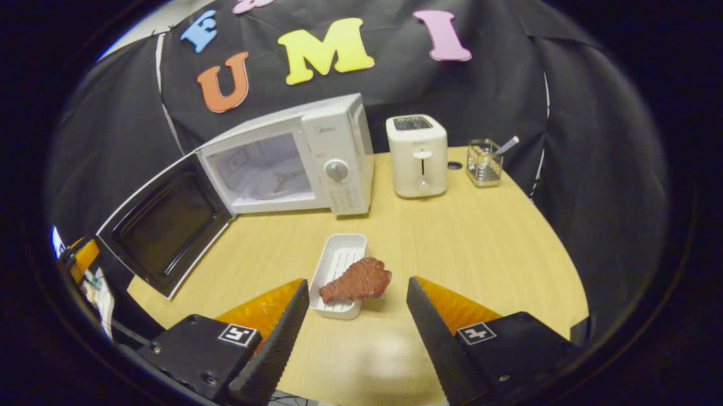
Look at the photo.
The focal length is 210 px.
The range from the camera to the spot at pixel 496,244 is 31.8 centimeters.
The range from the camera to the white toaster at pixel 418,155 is 40.4 centimeters.
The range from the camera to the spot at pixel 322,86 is 68.2 centimeters.
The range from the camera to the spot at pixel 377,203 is 48.9 centimeters.
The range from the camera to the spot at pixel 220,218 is 47.7 centimeters.
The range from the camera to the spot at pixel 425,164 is 41.5 centimeters.
